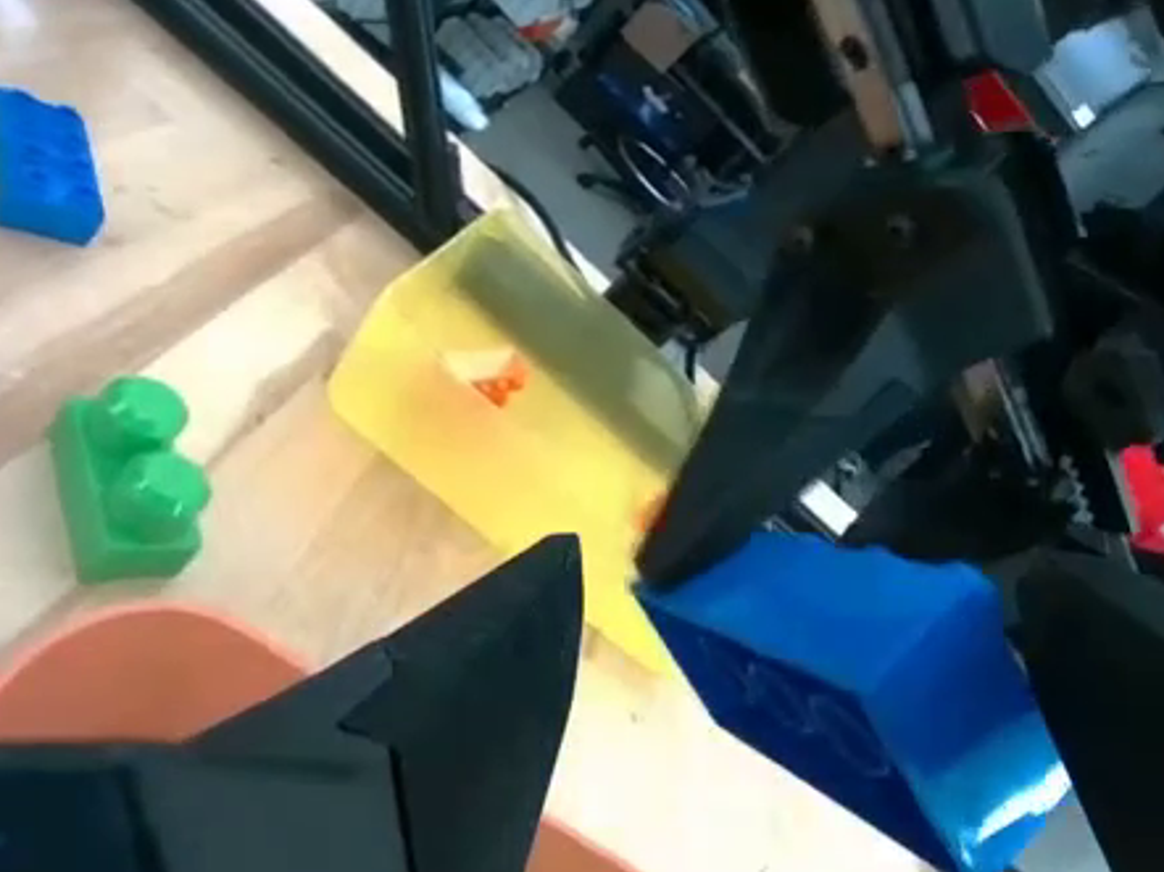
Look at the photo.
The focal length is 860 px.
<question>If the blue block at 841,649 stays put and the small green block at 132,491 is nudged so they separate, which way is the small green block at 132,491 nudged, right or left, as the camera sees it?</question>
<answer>left</answer>
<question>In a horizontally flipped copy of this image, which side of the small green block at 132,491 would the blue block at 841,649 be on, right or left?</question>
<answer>left</answer>
